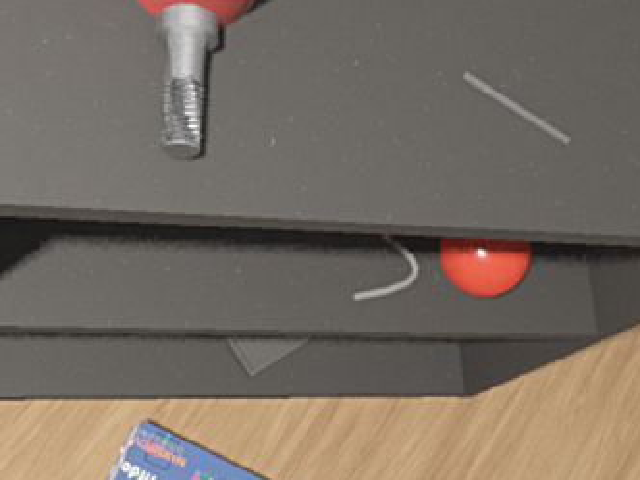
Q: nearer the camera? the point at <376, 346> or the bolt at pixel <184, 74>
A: the bolt at pixel <184, 74>
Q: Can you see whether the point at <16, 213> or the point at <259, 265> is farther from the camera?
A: the point at <259, 265>
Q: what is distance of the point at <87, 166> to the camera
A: 61.1cm
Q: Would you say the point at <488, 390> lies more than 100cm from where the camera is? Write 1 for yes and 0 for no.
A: 1
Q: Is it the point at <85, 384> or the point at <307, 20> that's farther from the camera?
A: the point at <85, 384>
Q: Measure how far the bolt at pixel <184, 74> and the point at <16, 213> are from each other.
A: 10.6cm
